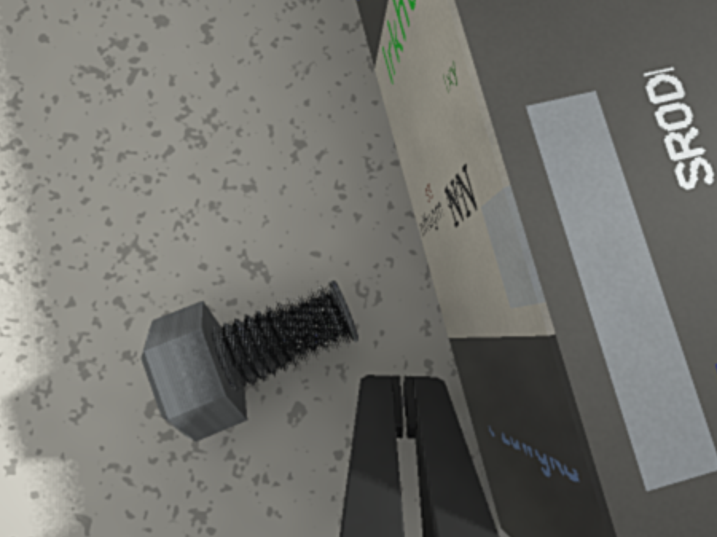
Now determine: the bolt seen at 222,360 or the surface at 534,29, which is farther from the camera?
bolt seen at 222,360
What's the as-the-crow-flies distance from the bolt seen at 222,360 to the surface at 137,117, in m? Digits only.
0.072
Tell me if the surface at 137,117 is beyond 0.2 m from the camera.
No
